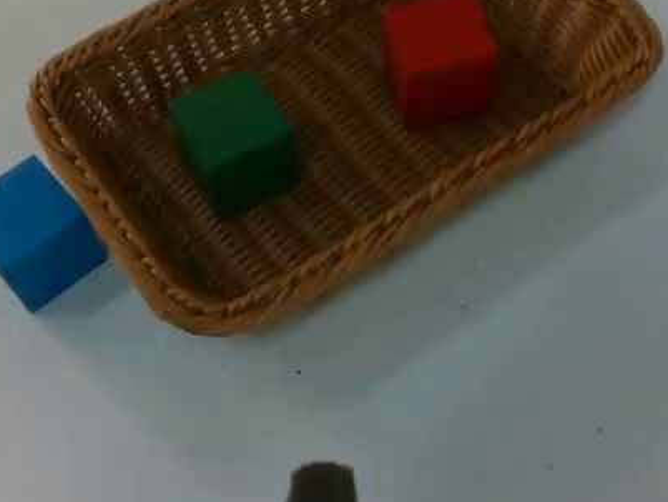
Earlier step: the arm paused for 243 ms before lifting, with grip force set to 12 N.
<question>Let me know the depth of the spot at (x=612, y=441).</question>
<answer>Roughly 482 mm.</answer>
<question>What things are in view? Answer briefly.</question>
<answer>Basket, three coloured cubes, dark gripper tip, pale surface</answer>
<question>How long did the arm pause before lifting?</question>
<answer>The arm paused for 243 ms before lifting.</answer>
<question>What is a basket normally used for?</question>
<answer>Holding or carrying things</answer>
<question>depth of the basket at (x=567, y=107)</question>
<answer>It's 500 mm away.</answer>
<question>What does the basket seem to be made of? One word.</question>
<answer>Wicker</answer>
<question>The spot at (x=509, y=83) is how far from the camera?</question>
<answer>Estimated at 577 mm.</answer>
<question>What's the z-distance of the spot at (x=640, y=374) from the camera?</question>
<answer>Looks like 498 mm.</answer>
